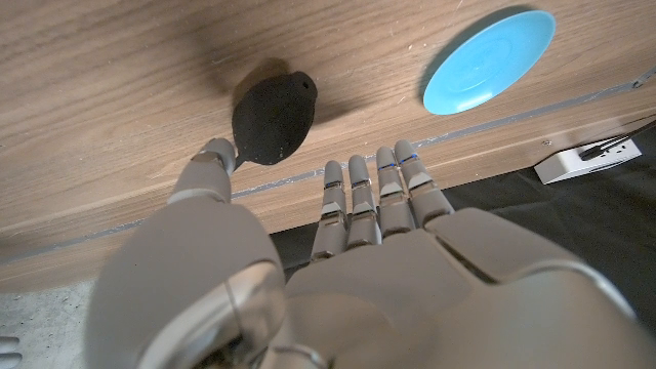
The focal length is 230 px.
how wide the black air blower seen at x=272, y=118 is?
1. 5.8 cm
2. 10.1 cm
1
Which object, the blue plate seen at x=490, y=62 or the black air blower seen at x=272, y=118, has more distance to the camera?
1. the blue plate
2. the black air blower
1
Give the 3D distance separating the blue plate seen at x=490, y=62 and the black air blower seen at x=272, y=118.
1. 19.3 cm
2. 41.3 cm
1
